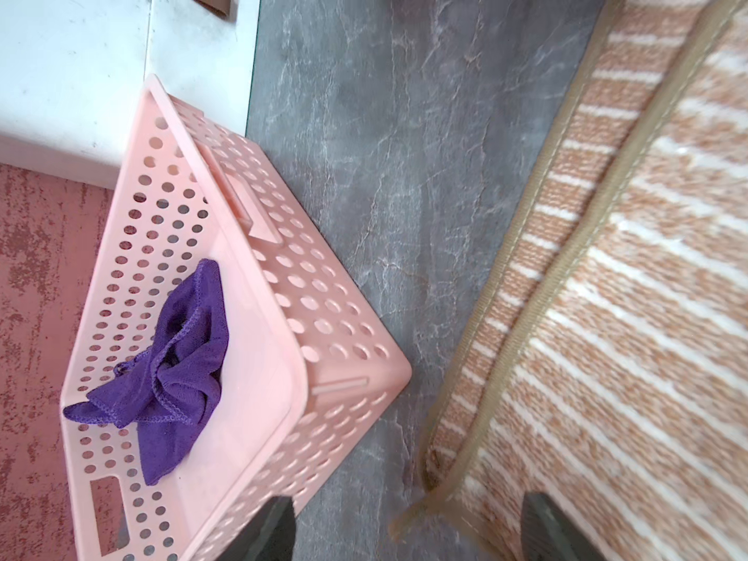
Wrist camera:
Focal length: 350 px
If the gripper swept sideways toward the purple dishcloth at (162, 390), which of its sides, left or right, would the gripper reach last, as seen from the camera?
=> Left.
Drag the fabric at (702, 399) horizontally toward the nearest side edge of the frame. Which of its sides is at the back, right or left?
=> Left.
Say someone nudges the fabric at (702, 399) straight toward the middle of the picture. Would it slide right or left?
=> Left.
